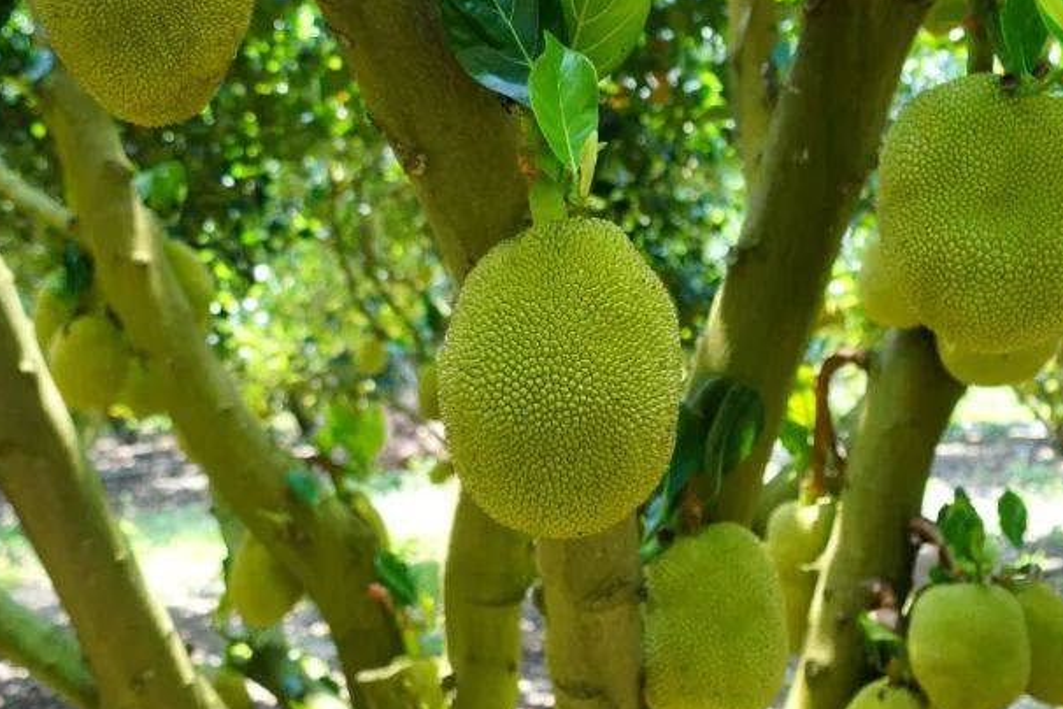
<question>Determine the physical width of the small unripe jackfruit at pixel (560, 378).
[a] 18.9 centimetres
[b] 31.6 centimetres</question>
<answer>a</answer>
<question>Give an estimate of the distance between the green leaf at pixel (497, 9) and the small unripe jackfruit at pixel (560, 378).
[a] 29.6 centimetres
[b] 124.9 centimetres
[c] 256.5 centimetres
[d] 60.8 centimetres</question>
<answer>a</answer>
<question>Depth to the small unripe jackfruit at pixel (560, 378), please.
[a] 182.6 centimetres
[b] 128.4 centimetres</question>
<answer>b</answer>
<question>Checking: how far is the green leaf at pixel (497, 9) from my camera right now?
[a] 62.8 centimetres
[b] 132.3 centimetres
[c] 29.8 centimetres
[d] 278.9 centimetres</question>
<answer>b</answer>
